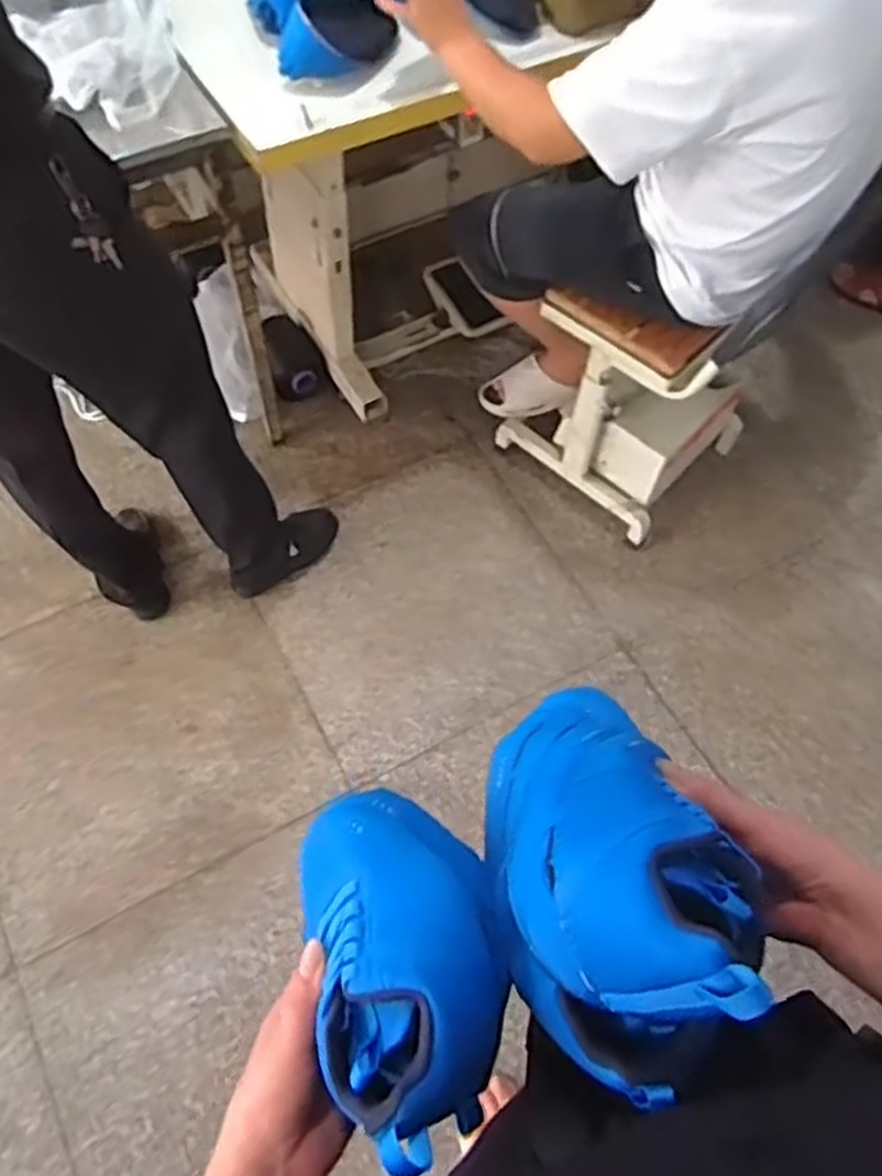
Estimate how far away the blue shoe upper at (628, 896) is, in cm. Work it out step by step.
Opposite edges: (514, 730), (754, 1022)
True size ≈ 20.8 cm
Apparent size = √((754 − 514)² + (1022 − 730)²) = 378 px
Focal length ≈ 820 px
Depth = focal length × true size ÷ apparent size = 820 × 20.8 ÷ 378 = 45.1 cm
